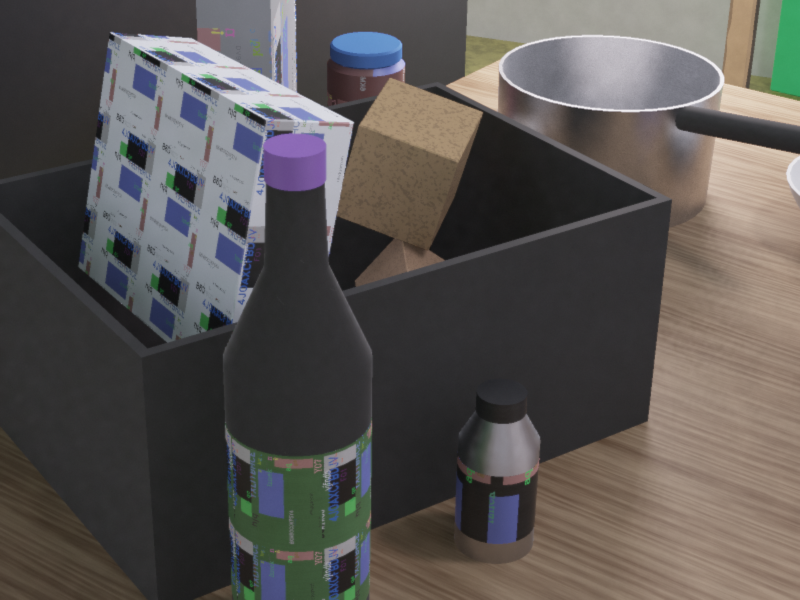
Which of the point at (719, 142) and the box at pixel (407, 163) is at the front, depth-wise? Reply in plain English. Of the point at (719, 142) and the box at pixel (407, 163), the shallower in depth is the box at pixel (407, 163).
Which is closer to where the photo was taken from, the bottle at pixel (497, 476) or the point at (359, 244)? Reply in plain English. Between the bottle at pixel (497, 476) and the point at (359, 244), the one closer to the camera is the bottle at pixel (497, 476).
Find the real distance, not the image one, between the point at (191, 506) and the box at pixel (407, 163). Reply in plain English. distance from the point at (191, 506) to the box at pixel (407, 163) is roughly 0.29 m
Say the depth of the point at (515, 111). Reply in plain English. From the look of it, the point at (515, 111) is 1.37 m from the camera.
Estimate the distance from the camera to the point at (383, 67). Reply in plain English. Relative to the camera, the point at (383, 67) sits at a depth of 1.42 m.
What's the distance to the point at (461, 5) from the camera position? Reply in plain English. Measured from the camera, the point at (461, 5) is 1.88 m away.
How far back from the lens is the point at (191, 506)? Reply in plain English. From where the picture was taken, the point at (191, 506) is about 0.88 m away.
